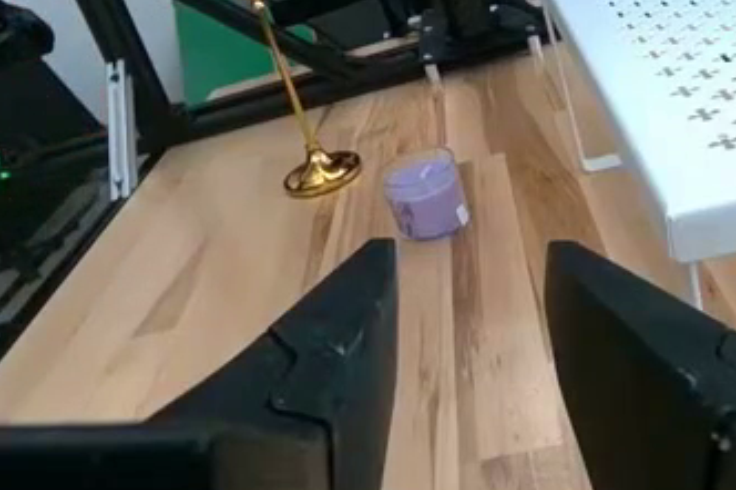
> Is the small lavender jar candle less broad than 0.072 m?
Yes
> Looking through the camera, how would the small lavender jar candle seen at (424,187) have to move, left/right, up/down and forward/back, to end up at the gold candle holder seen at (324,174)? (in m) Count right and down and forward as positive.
-0.081, -0.003, 0.143
